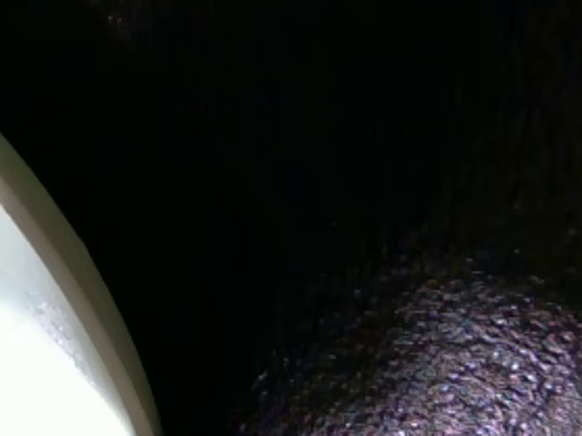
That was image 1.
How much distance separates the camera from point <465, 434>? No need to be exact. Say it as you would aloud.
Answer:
Ninety-three millimetres
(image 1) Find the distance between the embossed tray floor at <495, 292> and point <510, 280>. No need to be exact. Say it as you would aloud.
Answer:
Two millimetres
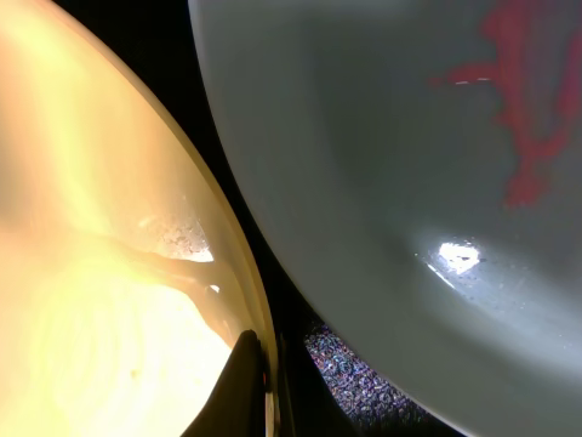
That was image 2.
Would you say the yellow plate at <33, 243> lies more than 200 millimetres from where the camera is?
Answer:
No
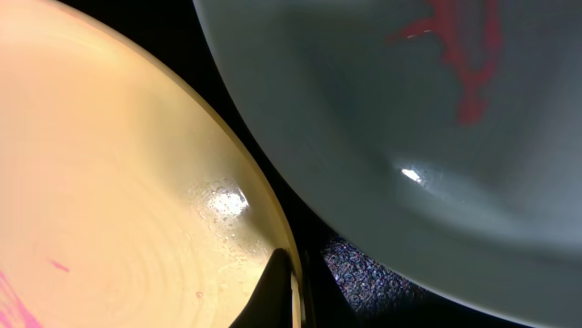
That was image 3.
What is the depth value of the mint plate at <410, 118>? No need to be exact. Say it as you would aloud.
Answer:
Seventy-eight millimetres
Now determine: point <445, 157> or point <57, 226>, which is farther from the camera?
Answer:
Point <57, 226>
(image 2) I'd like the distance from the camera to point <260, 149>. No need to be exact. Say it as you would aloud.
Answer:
Seventy-eight millimetres
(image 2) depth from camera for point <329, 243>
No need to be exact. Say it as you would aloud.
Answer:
Eighty-five millimetres
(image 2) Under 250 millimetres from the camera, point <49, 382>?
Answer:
Yes
